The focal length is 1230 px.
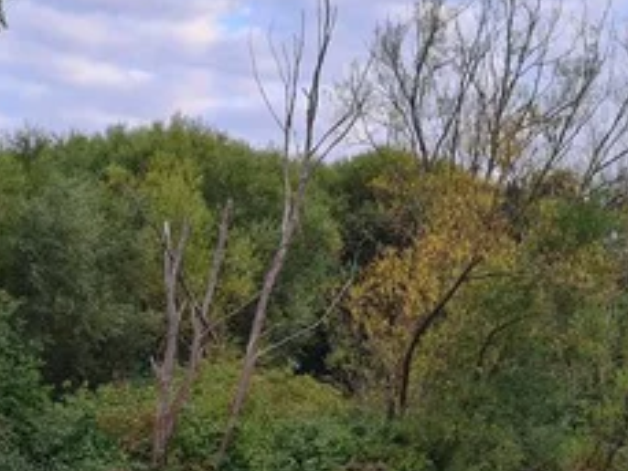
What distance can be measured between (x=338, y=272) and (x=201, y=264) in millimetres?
3642

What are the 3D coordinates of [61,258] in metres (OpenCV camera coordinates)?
(-4.98, 0.46, 24.24)

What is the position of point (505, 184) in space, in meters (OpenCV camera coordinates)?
(3.50, -0.92, 22.64)

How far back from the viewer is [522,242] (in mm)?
17676

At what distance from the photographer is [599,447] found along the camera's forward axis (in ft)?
54.5

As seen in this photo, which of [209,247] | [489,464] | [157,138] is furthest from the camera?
[157,138]

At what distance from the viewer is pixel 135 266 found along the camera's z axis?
85.6ft

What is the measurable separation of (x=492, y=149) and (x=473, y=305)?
25.2 feet

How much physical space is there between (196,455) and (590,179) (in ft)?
41.3

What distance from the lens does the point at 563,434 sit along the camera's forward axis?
51.4 ft

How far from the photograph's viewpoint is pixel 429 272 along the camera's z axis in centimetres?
1854

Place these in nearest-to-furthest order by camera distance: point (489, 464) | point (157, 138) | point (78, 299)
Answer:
point (489, 464), point (78, 299), point (157, 138)

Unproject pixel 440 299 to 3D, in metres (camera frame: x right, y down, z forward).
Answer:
(1.71, 0.87, 16.76)

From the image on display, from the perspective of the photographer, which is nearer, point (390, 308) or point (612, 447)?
point (612, 447)

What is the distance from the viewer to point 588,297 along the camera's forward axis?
1678 cm

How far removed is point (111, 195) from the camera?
29.8 meters

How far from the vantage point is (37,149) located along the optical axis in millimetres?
35434

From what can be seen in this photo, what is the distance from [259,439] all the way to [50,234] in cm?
959

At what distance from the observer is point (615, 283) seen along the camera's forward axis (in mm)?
18662

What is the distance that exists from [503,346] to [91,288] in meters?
11.0

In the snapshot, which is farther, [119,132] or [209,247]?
[119,132]

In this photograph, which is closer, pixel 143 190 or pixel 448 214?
pixel 448 214

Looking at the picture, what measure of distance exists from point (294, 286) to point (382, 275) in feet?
26.6
